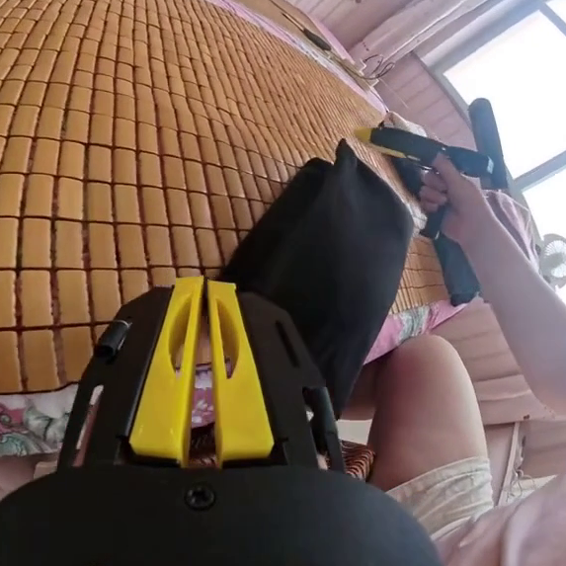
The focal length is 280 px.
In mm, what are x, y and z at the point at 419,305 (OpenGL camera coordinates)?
(324, -53, -631)

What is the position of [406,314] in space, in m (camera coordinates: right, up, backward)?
(0.262, -0.065, -0.569)

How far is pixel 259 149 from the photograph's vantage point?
1.262 ft

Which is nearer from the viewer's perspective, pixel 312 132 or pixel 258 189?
pixel 258 189

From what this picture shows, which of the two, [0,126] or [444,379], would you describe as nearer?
[0,126]

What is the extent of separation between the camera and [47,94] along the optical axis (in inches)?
6.95

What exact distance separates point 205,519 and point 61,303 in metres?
0.187

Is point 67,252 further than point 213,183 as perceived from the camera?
No

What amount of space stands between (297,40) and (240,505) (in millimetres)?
1294

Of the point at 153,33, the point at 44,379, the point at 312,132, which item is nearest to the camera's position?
the point at 44,379

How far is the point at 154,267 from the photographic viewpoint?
220 millimetres

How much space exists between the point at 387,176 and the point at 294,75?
398mm

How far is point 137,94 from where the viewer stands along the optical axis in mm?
263

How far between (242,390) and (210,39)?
66.6 cm

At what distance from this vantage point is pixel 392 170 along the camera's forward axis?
89.0 centimetres

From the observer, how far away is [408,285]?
2.003 feet

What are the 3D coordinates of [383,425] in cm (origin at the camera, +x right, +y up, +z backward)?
(18.1, -23.6, -43.5)

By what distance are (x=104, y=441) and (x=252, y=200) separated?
318mm

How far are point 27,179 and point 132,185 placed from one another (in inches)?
3.95

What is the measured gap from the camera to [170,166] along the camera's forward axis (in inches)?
10.43

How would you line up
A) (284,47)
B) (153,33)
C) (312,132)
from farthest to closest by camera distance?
(284,47)
(312,132)
(153,33)

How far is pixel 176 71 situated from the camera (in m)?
0.329

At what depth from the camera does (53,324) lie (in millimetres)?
149
